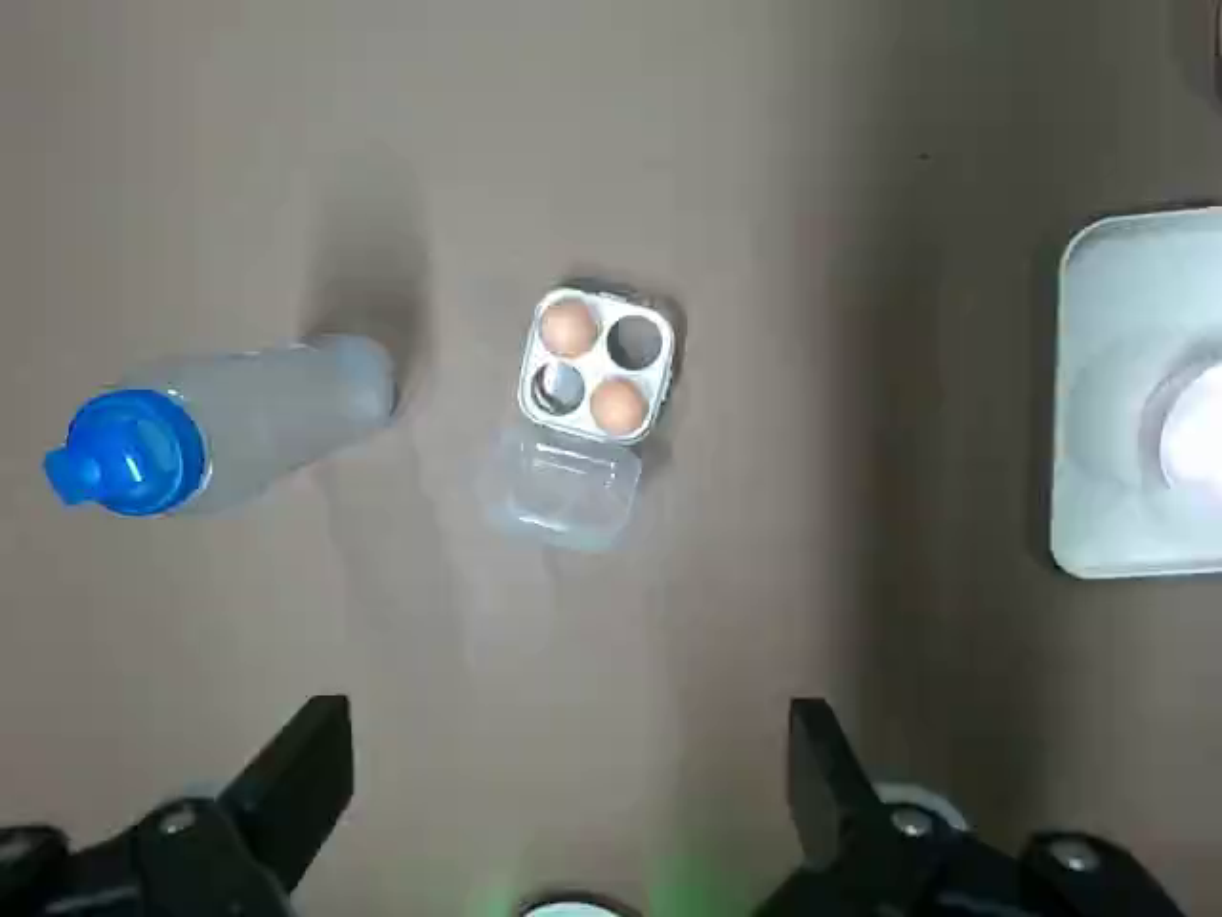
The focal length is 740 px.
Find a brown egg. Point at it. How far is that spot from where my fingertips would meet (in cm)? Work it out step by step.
Where the fingertips would meet: pixel (575, 709), depth ≈ 15.6 cm
Brown egg: pixel (617, 402), depth ≈ 53.9 cm
Ahead = object depth - fingertip depth = 53.9 - 15.6 = 38.3 cm
Right of the fingertips ≈ 1.1 cm
Down from the fingertips ≈ -9.9 cm
Total distance = sqrt(ahead^2 + right^2 + down^2) = sqrt(38.3^2 + 1.1^2 + (-9.9)^2) = 39.6 cm
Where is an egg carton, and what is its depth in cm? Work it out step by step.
Pixel: (631, 352)
Edge pixels: (525, 344), (669, 383)
Apparent size = sqrt((669 - 525)^2 + (383 - 344)^2) = 149 px
Physical size ≈ 11.0 cm
Depth = focal length * physical size / apparent size = 740 * 11.0 / 149 = 54.6 cm
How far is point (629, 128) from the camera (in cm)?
53.3
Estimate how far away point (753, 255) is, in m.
0.545
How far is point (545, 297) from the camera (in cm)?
56.7
